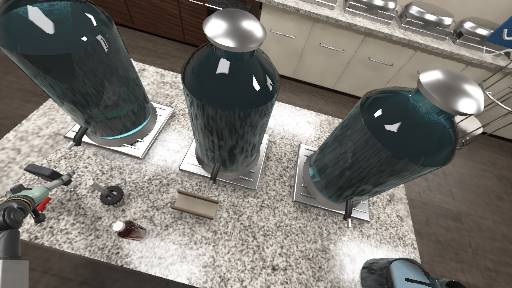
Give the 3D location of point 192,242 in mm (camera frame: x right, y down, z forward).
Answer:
(-251, 390, 750)

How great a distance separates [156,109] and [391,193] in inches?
52.55

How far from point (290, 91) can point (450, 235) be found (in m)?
2.281

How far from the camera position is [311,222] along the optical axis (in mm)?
862

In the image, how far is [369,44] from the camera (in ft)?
6.964

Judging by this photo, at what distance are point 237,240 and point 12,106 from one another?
2.667 m

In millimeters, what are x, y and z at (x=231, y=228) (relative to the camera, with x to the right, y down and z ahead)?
(-103, 356, 798)

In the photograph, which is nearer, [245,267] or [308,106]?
[245,267]

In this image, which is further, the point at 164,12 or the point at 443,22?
the point at 164,12

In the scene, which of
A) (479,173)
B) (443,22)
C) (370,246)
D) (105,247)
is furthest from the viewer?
(479,173)

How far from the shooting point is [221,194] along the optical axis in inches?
34.11

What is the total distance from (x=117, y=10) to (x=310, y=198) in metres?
3.443

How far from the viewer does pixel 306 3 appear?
2.025 m

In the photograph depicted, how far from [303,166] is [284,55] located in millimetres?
1951

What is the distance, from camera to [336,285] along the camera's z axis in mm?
748

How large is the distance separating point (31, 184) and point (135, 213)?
43.8 cm

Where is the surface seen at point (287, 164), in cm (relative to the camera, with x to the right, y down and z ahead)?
(16.6, 10.8, 100.2)

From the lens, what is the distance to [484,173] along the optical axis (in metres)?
2.350

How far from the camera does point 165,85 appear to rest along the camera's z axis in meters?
1.162

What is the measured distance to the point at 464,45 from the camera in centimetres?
202.6

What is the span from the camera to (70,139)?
0.870 metres

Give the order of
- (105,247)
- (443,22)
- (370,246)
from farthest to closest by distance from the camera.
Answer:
(443,22) → (370,246) → (105,247)

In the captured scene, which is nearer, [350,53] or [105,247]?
[105,247]
